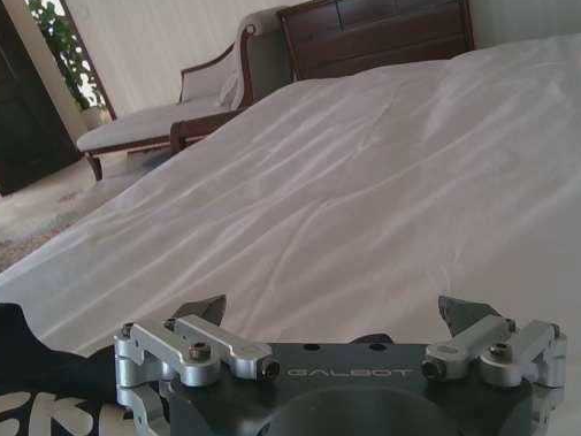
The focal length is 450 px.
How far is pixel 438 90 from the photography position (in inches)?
37.05

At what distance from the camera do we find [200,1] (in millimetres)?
3412

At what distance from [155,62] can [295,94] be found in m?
2.903

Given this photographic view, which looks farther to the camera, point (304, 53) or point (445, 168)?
point (304, 53)

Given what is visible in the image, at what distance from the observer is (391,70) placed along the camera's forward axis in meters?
1.237

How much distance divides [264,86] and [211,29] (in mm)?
910

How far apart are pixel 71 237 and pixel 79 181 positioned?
136.88 inches

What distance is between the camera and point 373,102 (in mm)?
962

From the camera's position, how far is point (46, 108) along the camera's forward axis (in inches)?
174.54

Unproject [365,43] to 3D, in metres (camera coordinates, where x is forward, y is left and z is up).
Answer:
(2.688, -0.458, 1.068)

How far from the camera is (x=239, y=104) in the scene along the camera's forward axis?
2.897 metres

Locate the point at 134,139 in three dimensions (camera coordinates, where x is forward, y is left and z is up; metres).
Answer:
(3.336, 1.140, 0.576)

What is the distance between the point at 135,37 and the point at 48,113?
1.363 metres

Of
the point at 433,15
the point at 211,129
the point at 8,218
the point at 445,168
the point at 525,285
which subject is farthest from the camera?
the point at 8,218

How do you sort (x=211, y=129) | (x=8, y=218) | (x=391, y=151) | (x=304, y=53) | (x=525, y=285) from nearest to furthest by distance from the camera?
(x=525, y=285), (x=391, y=151), (x=211, y=129), (x=304, y=53), (x=8, y=218)

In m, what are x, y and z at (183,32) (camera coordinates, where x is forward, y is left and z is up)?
(3.583, 0.850, 1.483)

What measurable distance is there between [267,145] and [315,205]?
388mm

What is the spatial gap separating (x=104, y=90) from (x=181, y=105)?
980 mm

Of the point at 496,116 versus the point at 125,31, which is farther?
the point at 125,31

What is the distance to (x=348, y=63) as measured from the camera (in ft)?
9.136

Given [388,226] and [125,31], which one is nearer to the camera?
[388,226]

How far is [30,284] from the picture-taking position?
0.596 meters

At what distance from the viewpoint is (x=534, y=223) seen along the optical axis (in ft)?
1.361
